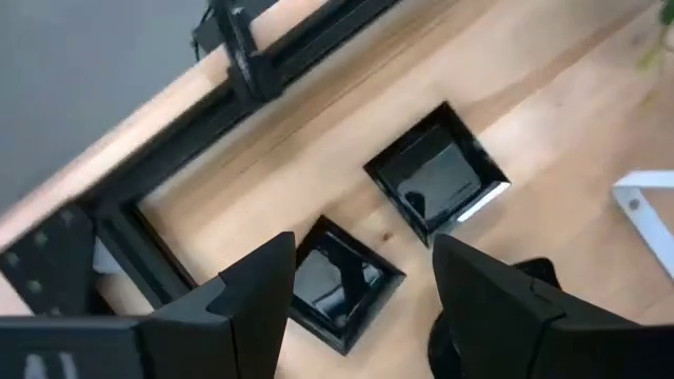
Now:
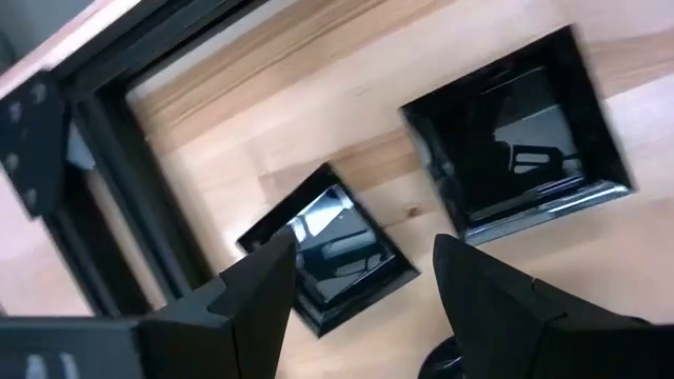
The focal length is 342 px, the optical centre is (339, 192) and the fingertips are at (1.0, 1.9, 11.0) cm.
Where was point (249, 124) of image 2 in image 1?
[248, 205]
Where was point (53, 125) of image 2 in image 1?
[80, 243]
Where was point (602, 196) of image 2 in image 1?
[496, 191]
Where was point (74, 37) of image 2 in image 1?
[97, 167]
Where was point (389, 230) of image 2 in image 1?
[377, 251]
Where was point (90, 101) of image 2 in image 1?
[115, 214]
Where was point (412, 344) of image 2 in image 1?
[415, 337]
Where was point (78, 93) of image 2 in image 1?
[103, 210]
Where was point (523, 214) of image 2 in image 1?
[457, 214]
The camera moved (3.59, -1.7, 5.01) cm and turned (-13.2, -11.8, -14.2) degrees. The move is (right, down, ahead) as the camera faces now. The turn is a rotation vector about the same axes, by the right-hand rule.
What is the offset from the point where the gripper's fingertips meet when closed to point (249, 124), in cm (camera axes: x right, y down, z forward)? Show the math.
Same point in image 1: (248, 205)
Lens distortion: small
Without the rotation = (248, 205) rotated by (13.2, 11.8, 14.2) degrees = (328, 113)
Parallax in x = 328 - 249 = 79 px
Pixels from centre = 328 - 339 = -11 px
Depth = (focal length × move right - pixels from centre × move ahead) / parallax = (342 × 3.59 - (-11) × 5.01) / 79 = (1227.78 - (-55.11)) / 79 = 1282.89 / 79 = 16.2 cm
Right of the camera = (x - centre x) × depth / focal length = (249 - 339) × 16.2 / 342 = -4.3 cm
Down from the camera = (y - centre y) × depth / focal length = (124 - 192) × 16.2 / 342 = -3.2 cm
Offset = (right, down, depth) - fingertips = (-4.3, -3.2, 16.2) - (1.0, 1.9, 11.0) = (-5.3, -5.1, 5.2) cm
Would the fingertips close on that exact spot? no
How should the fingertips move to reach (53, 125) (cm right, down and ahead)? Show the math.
Same point in image 1: (80, 243)
Lens distortion: small
Without the rotation = (80, 243) rotated by (13.2, 11.8, 14.2) degrees = (180, 113)
Parallax in x = 180 - 53 = 127 px
Pixels from centre = 180 - 339 = -159 px
Depth = (focal length × move right - pixels from centre × move ahead) / parallax = (342 × 3.59 - (-159) × 5.01) / 127 = (1227.78 - (-796.59)) / 127 = 2024.37 / 127 = 15.9 cm
Right of the camera ≈ -13.5 cm
Down from the camera ≈ -3.2 cm
Offset = (right, down, depth) - fingertips = (-13.5, -3.2, 15.9) - (1.0, 1.9, 11.0) = (-14.5, -5.1, 4.9) cm
Would the fingertips close on that exact spot? no
